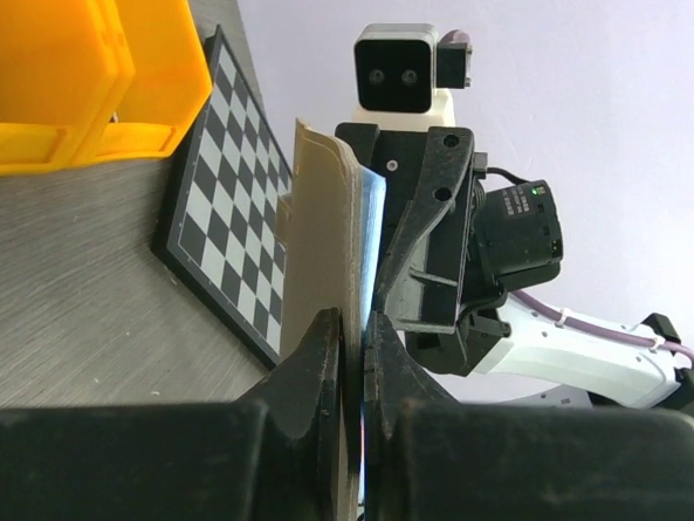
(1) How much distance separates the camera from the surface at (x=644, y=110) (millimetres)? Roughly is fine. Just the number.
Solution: 710
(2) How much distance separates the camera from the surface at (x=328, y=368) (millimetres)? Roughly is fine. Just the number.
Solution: 99
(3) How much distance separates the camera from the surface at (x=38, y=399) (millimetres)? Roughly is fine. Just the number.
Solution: 274
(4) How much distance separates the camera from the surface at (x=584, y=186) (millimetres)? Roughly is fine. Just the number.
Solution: 751
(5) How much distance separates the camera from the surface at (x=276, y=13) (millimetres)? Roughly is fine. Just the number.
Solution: 729
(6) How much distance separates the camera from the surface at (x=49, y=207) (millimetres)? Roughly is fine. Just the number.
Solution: 307
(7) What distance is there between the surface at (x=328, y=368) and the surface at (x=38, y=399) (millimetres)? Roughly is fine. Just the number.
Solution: 245
